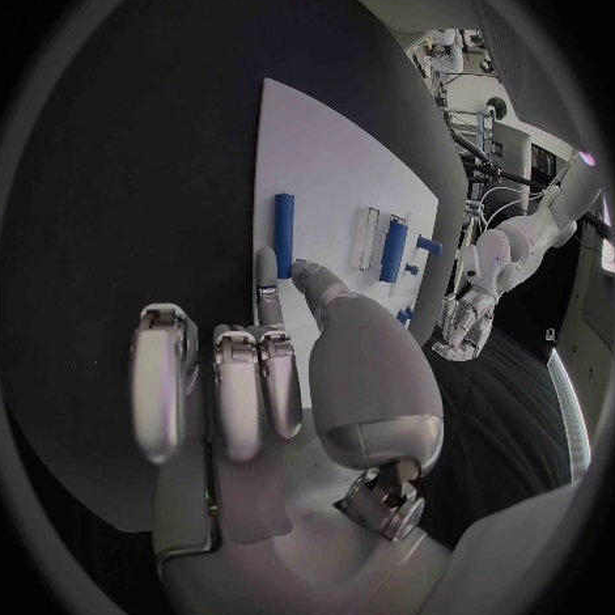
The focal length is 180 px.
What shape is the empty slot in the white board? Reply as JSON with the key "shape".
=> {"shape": "rectangle"}
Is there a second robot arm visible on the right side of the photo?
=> Yes, another robot arm is visible on the right.
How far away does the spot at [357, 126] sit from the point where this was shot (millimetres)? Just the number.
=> 136
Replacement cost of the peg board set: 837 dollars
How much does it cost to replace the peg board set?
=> Replacing the peg board set costs 837 dollars.
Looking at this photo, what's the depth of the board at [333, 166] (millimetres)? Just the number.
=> 138
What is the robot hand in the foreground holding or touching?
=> The end of a blue bar
